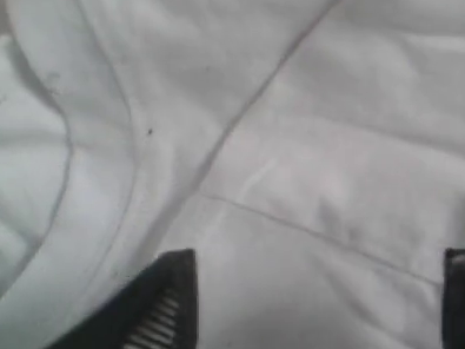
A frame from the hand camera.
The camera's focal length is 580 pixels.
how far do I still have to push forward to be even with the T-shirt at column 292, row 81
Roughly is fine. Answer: Approx. 5 centimetres.
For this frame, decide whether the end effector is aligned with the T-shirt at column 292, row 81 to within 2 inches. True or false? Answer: True.
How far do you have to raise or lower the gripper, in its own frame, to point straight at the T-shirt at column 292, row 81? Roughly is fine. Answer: Up: 3 centimetres.
